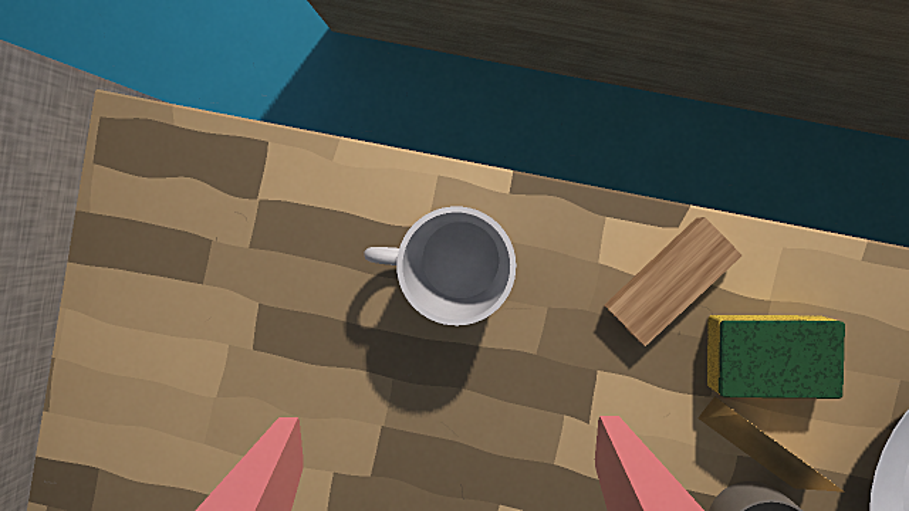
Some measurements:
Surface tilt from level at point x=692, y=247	0°
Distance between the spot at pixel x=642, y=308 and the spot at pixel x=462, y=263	14 centimetres
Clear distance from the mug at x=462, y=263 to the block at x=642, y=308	8 centimetres
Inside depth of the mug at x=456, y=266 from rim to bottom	7 centimetres
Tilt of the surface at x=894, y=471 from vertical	57°
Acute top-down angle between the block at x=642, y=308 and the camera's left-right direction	44°
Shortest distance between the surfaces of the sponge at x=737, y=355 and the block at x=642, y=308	2 centimetres
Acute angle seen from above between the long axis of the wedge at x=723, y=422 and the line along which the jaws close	36°
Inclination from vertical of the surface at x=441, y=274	90°
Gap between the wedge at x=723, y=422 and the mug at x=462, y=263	18 centimetres
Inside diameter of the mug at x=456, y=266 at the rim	7 centimetres
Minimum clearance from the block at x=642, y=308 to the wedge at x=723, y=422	7 centimetres
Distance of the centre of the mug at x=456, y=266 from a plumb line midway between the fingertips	3 centimetres
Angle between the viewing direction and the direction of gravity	4°
